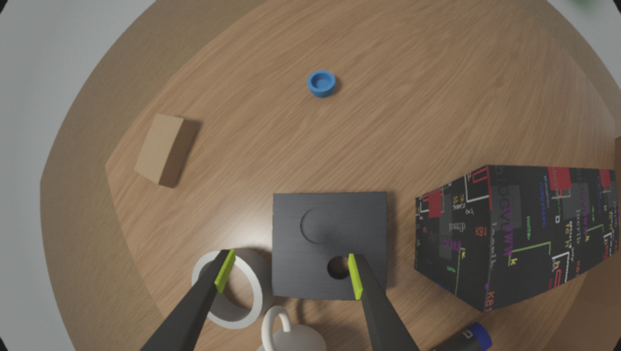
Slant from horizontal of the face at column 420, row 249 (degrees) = 90
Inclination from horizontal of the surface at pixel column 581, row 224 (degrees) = 0
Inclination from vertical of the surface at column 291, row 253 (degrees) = 90
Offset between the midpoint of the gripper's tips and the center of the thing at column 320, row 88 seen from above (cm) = 21.0
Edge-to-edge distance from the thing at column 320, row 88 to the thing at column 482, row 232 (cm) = 17.4
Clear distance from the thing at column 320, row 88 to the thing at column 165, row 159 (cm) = 19.1
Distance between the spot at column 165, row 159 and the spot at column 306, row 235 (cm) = 23.3
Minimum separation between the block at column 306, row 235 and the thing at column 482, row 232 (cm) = 3.9
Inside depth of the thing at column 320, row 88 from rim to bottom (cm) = 1.4
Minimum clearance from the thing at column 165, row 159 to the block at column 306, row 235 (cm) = 18.1
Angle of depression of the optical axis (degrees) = 74
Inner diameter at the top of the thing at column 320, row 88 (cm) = 2.8
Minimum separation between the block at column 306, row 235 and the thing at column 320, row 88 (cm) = 13.5
